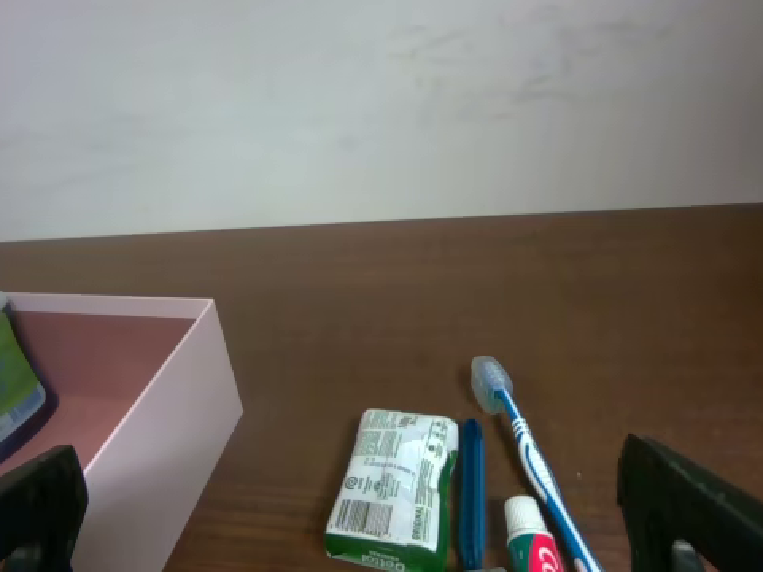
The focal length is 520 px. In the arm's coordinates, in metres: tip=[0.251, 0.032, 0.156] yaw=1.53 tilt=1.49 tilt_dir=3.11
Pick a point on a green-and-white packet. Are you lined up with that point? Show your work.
Green-and-white packet: at (393, 486)
Spot straight below the gripper: below the picture
Offset right in the picture ≈ 0.017 m
Offset up in the picture ≈ 0.107 m
Picture right, in the arm's axes = (cos(yaw), sin(yaw)) = (cos(1.53), sin(1.53)) = (0.041, 0.999)
Picture up, in the arm's axes = (-sin(yaw), cos(yaw)) = (-0.999, 0.041)
Move = offset right × picture right + offset up × picture up = 0.017 × (0.041, 0.999) + 0.107 × (-0.999, 0.041) = (-0.106, 0.021) m
New position = tip + move = (0.251, 0.032) + (-0.106, 0.021) = (0.145, 0.053) m
Length of the move = √((-0.106)² + 0.021²) = 0.108 m
Lined up (within 0.02 m)? 0.108 ≥ 0.02, so no
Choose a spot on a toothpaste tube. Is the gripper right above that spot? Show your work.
Toothpaste tube: at (538, 537)
Spot straight below the gripper: below the picture
Offset right in the picture ≈ 0.078 m
Offset up in the picture ≈ 0.079 m
Picture right, in the arm's axes = (cos(yaw), sin(yaw)) = (cos(1.53), sin(1.53)) = (0.041, 0.999)
Picture up, in the arm's axes = (-sin(yaw), cos(yaw)) = (-0.999, 0.041)
Move = offset right × picture right + offset up × picture up = 0.078 × (0.041, 0.999) + 0.079 × (-0.999, 0.041) = (-0.076, 0.081) m
New position = tip + move = (0.251, 0.032) + (-0.076, 0.081) = (0.175, 0.113) m
Length of the move = √((-0.076)² + 0.081²) = 0.111 m
Lined up (within 0.02 m)? 0.111 ≥ 0.02, so no
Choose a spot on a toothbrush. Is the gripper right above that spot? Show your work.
Toothbrush: at (523, 432)
Spot straight below the gripper: below the picture
Offset right in the picture ≈ 0.094 m
Offset up in the picture ≈ 0.150 m
Picture right, in the arm's axes = (cos(yaw), sin(yaw)) = (cos(1.53), sin(1.53)) = (0.041, 0.999)
Picture up, in the arm's axes = (-sin(yaw), cos(yaw)) = (-0.999, 0.041)
Move = offset right × picture right + offset up × picture up = 0.094 × (0.041, 0.999) + 0.150 × (-0.999, 0.041) = (-0.146, 0.100) m
New position = tip + move = (0.251, 0.032) + (-0.146, 0.100) = (0.105, 0.132) m
Length of the move = √((-0.146)² + 0.100²) = 0.177 m
Lined up (within 0.02 m)? 0.177 ≥ 0.02, so no
